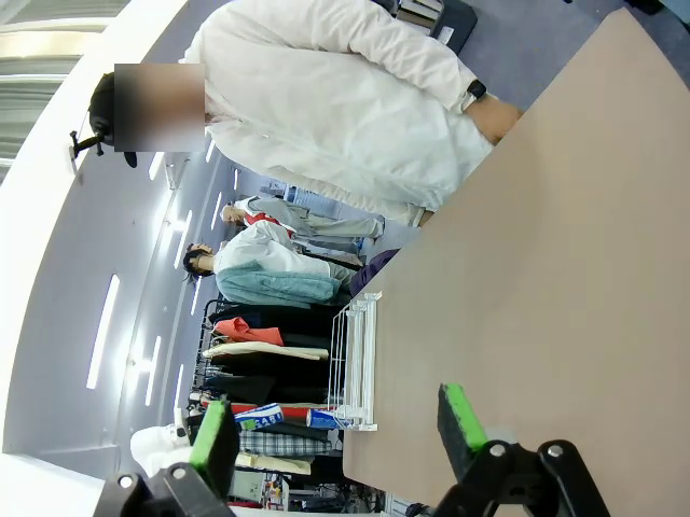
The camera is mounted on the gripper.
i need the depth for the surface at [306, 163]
76.3 centimetres.

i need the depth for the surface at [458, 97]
61.5 centimetres.

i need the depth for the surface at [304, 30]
60.8 centimetres.

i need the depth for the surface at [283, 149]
75.6 centimetres.

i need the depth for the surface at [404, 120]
67.9 centimetres.

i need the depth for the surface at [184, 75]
59.7 centimetres.

